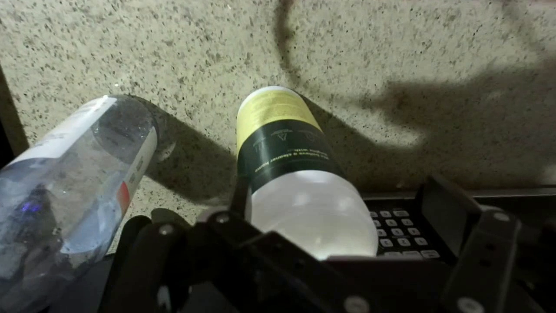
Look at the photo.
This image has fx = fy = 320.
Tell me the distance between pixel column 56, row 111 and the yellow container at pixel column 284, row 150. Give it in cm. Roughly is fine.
It comes to 27 centimetres.

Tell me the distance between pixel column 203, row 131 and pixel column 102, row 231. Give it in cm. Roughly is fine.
It comes to 18 centimetres.

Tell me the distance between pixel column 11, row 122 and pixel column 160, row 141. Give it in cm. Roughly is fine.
It comes to 15 centimetres.

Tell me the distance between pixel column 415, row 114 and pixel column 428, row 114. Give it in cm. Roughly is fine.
It comes to 2 centimetres.

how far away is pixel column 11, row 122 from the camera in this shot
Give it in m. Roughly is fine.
I'd say 0.33 metres.

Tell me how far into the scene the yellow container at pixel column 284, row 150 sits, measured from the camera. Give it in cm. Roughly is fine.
Close to 22 centimetres.

